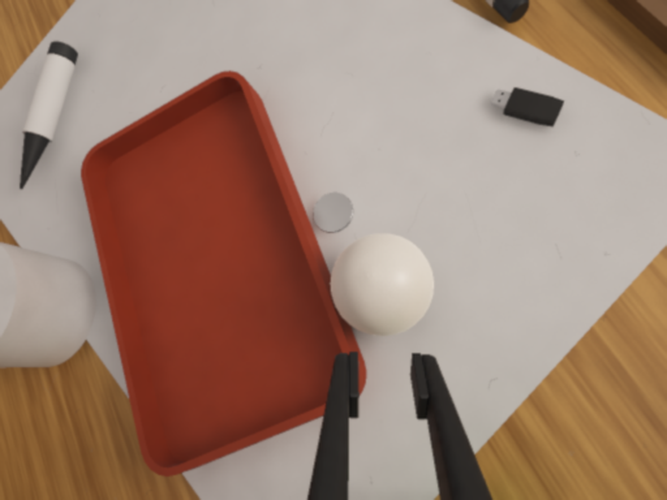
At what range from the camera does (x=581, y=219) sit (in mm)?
204

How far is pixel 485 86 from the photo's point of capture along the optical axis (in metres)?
0.230

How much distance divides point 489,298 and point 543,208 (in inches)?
1.81

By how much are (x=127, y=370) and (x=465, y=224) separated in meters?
0.176

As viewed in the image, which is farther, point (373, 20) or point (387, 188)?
point (373, 20)

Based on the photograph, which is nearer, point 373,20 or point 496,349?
point 496,349

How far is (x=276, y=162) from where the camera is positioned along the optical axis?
23.5 centimetres

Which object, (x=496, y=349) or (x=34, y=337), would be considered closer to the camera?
(x=496, y=349)

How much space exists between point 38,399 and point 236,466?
0.132 metres

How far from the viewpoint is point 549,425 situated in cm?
19.3

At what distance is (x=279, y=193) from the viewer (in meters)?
0.248

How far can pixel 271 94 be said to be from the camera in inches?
10.52

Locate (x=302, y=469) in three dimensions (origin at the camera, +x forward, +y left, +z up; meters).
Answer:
(0.216, 0.014, -0.099)

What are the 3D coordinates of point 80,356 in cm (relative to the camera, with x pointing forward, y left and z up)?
(27.0, 14.3, -6.0)

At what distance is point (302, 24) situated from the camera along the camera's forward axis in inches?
10.69

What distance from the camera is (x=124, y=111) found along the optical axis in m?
0.298

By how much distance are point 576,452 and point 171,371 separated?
0.187 metres
